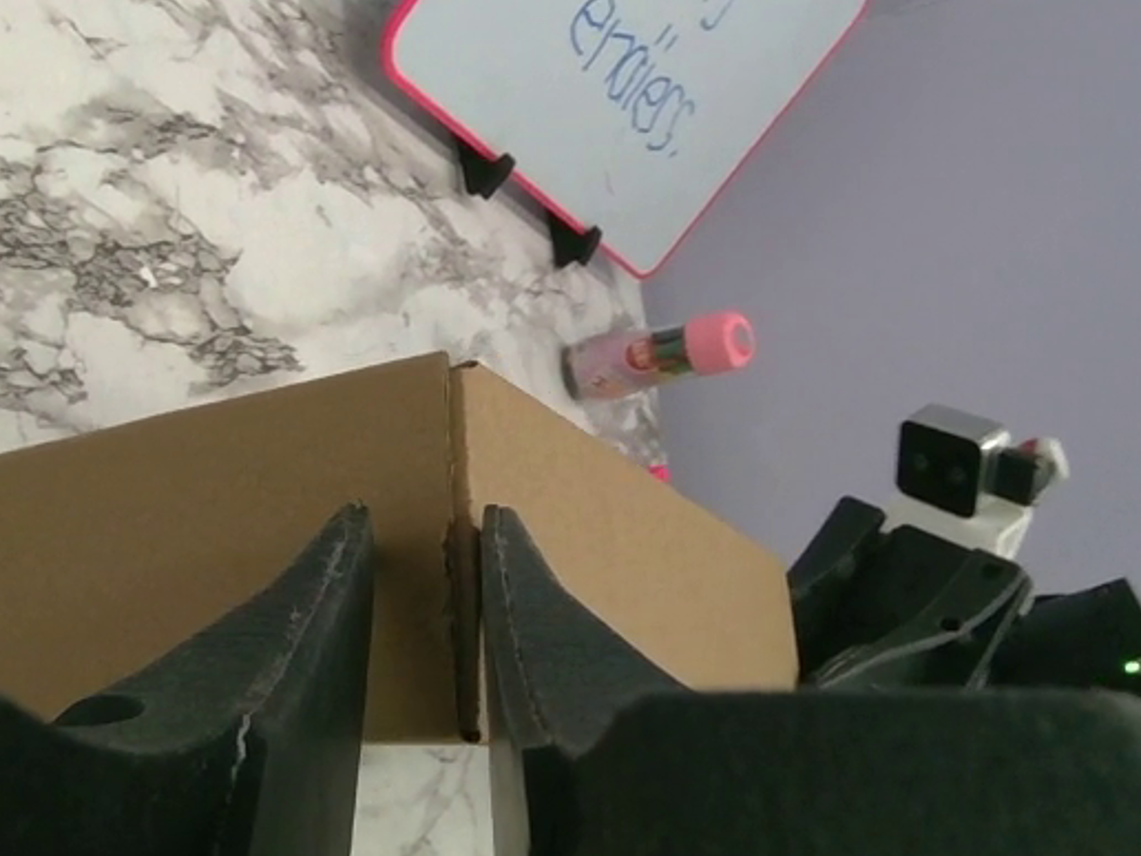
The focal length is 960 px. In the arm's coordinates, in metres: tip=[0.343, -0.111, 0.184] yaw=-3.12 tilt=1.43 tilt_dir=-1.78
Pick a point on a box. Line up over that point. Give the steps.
Box: pixel (21, 571)
Going straight down, the gripper lands at: (422, 525)
Gap right in the image ≈ -0.007 m
Gap up in the image ≈ 0.002 m
Image right, in the arm's axes = (cos(yaw), sin(yaw)) = (cos(-3.12), sin(-3.12)) = (-1.000, -0.022)
Image up, in the arm's axes = (-sin(yaw), cos(yaw)) = (0.022, -1.000)
Move = gap right · image right + gap up · image up = -0.007 · (-1.000, -0.022) + 0.002 · (0.022, -1.000) = (0.007, -0.002) m
Target = tip + move = (0.343, -0.111) + (0.007, -0.002) = (0.350, -0.113) m
Distance to move = √(0.007² + (-0.002)²) = 0.007 m
Lined up already (within 0.02 m)? 0.007 < 0.02, so yes
